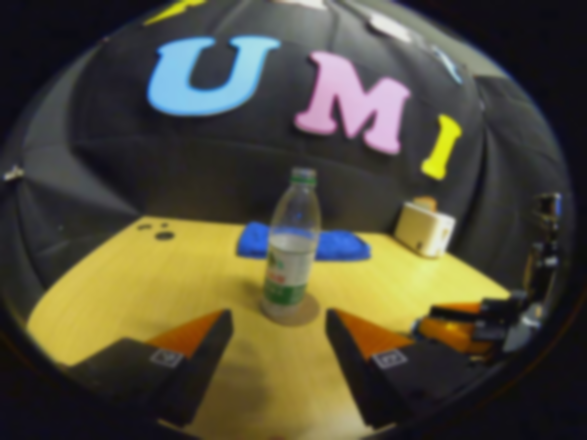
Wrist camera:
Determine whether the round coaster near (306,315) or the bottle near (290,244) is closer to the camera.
bottle
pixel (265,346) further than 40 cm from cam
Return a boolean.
False
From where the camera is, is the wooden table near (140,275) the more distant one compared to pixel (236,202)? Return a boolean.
False
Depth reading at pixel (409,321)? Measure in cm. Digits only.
25.9
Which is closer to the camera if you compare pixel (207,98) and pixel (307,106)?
pixel (207,98)
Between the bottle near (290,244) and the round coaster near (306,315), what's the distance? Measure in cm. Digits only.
14.2
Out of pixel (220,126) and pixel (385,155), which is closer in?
pixel (220,126)
